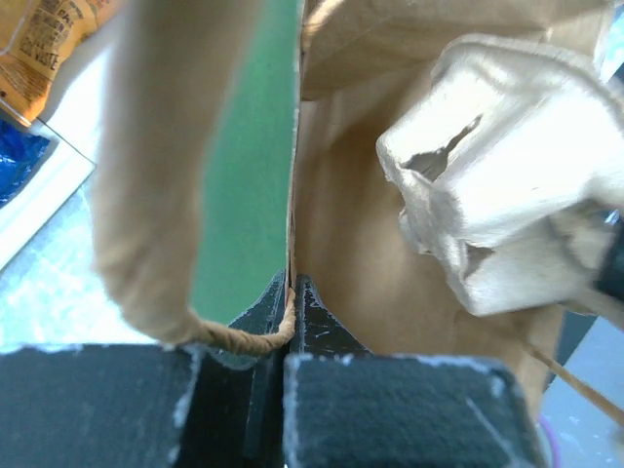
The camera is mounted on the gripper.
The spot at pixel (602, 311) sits twelve centimetres from the camera.
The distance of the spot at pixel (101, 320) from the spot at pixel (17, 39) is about thirty-two centimetres.
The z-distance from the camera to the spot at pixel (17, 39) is forty-one centimetres.
